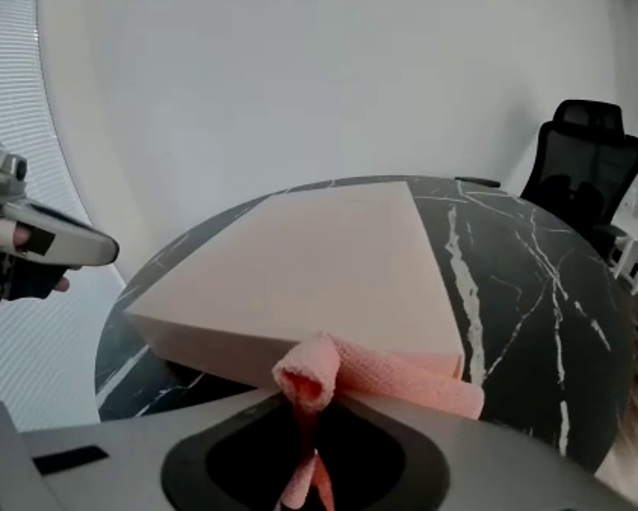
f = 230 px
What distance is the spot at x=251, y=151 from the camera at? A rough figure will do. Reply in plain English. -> It's roughly 910 mm from the lens.
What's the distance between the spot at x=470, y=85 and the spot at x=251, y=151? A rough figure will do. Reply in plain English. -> That's roughly 1000 mm.
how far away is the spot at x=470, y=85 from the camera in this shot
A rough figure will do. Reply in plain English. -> Roughly 770 mm.
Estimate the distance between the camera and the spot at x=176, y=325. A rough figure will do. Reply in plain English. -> Approximately 139 mm.
